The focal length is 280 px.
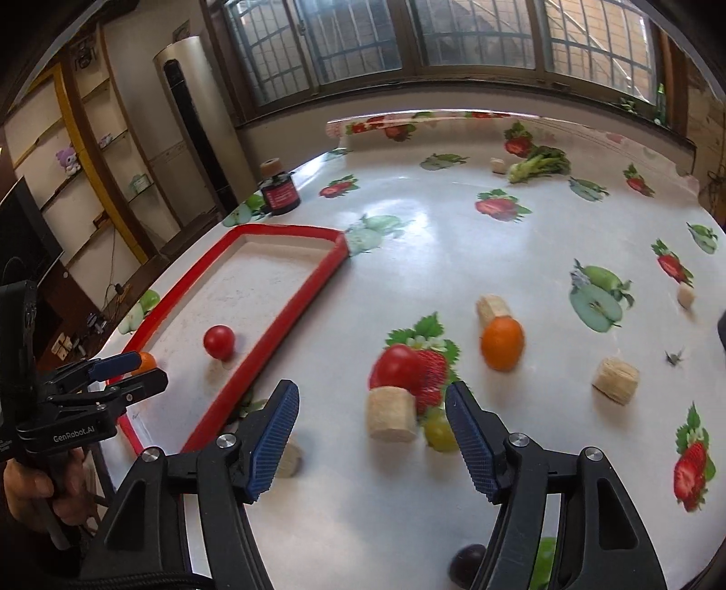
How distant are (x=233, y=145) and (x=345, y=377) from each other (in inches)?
80.53

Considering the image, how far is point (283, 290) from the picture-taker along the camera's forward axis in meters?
0.289

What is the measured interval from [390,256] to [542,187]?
27.8 cm

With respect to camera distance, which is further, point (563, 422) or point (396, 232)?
point (396, 232)

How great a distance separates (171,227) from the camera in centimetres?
164.8

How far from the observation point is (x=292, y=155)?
5.463 feet

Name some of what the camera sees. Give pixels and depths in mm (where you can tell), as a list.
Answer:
- dark plum (468,565)
- green grape (438,429): 148 mm

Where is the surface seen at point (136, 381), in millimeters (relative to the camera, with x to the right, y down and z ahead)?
(-161, 47, 138)

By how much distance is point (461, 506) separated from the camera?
0.130m

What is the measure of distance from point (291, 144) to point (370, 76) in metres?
0.724

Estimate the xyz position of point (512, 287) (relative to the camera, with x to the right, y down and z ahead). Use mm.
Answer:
(127, -22, 228)

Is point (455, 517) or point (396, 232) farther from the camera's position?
point (396, 232)

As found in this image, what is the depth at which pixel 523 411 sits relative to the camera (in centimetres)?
15.9

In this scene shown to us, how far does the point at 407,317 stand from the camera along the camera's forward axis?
232mm

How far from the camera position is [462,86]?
877 millimetres

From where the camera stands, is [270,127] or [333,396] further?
[270,127]

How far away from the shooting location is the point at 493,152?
439mm

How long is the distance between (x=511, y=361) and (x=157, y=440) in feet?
1.038
